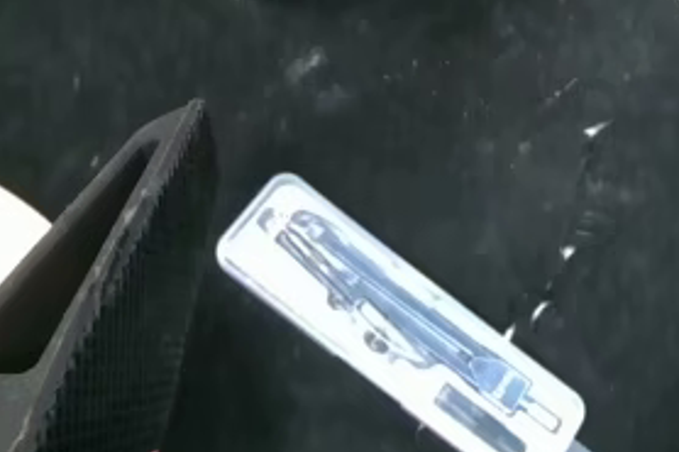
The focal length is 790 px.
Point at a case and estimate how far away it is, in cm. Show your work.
Position in the image: (399, 328)
Edge pixels: (383, 391), (455, 298)
Span in pixels = √((455 − 383)² + (391 − 298)²) = 118 px
True span ≈ 3.6 cm
Depth = focal length × true span ÷ span in pixels = 790 × 3.6 ÷ 118 = 24.1 cm
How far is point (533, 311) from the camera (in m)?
0.27
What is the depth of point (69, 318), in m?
0.08
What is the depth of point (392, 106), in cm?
27.6
